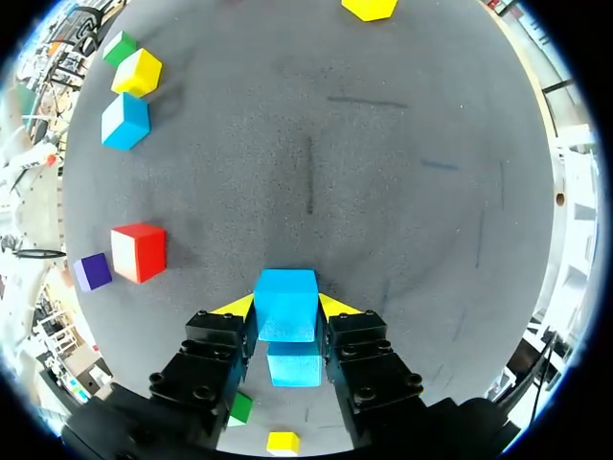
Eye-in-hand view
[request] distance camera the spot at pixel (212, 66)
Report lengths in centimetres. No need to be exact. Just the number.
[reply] 10
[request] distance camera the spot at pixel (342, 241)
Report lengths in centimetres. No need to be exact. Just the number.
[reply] 11
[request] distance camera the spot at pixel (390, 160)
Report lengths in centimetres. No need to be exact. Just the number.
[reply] 10
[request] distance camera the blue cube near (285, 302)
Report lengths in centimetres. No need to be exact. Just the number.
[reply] 9
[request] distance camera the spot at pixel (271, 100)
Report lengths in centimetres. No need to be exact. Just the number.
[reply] 10
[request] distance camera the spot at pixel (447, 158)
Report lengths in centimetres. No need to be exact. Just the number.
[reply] 10
